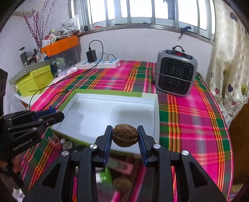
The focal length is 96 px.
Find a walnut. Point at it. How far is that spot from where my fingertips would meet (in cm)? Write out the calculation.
Where the fingertips would meet: pixel (124, 130), depth ≈ 12.9 cm
Walnut: pixel (125, 134), depth ≈ 10.0 cm
Forward = object depth − fingertip depth = 10.0 − 12.9 = -2.9 cm
Right of the fingertips ≈ 0.0 cm
Down from the fingertips ≈ -0.3 cm
Straight-line distance = √(forward² + right² + down²) = √((-2.9)² + 0.0² + (-0.3)²) = 2.9 cm
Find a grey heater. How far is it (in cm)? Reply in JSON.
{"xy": [175, 72], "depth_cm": 21.5}
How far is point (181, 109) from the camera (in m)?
0.22
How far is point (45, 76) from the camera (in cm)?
37.6
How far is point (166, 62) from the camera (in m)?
0.21
